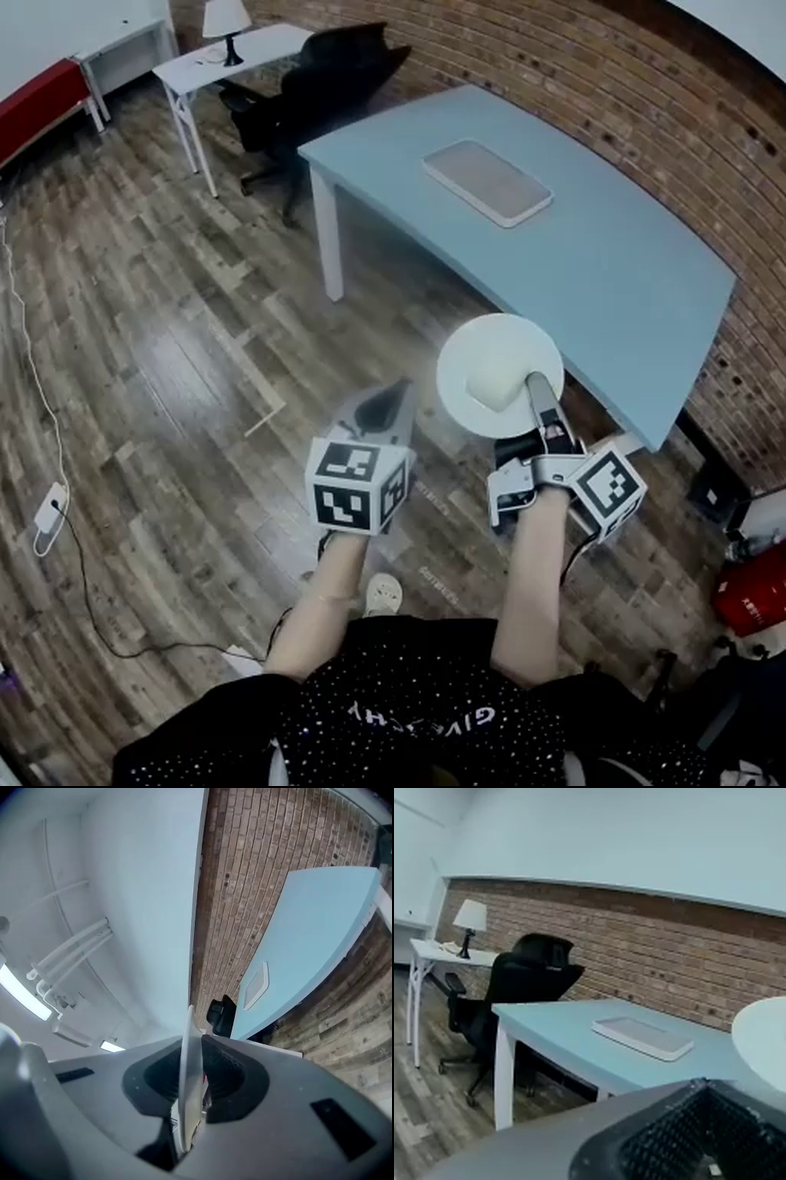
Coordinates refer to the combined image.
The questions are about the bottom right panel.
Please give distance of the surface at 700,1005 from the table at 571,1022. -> They're about 71.8 cm apart.
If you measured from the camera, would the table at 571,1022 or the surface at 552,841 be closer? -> The table at 571,1022 is nearer the lens.
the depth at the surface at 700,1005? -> About 123.5 cm.
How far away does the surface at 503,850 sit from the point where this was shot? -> Close to 247.6 cm.
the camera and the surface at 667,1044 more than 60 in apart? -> No
